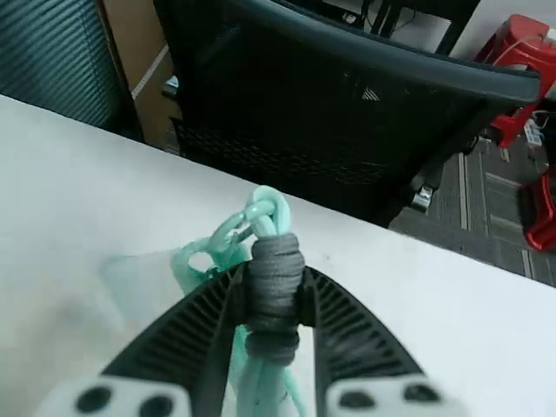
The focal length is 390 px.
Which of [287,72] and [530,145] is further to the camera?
[530,145]

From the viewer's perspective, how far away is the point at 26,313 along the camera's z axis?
33.8 centimetres

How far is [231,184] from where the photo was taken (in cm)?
45.6

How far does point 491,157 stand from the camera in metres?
1.566

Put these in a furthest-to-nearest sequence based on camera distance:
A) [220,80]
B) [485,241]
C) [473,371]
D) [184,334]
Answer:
1. [485,241]
2. [220,80]
3. [473,371]
4. [184,334]

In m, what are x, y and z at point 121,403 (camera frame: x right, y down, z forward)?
(-0.030, 0.036, 0.072)

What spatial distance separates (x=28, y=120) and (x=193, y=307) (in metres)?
0.459

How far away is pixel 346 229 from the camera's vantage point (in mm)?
448

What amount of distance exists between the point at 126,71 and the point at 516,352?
3.449 feet

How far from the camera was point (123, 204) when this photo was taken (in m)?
0.416

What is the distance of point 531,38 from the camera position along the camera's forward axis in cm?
134.9

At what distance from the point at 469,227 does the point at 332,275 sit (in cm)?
108.9

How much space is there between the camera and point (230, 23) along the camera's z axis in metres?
0.433

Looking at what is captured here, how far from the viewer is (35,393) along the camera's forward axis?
0.306 metres

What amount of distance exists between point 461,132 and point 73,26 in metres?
0.898

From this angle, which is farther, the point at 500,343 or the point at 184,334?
the point at 500,343

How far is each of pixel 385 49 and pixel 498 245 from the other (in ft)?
3.845

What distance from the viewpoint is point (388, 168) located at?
56.5 centimetres

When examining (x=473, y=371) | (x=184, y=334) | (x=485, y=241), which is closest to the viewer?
(x=184, y=334)

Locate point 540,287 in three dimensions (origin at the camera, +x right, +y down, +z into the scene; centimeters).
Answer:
(29.2, 9.0, 45.0)

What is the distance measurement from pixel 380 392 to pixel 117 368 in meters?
0.054

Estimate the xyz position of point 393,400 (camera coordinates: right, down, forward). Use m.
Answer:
(0.020, 0.036, 0.074)

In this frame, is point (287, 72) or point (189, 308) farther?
point (287, 72)
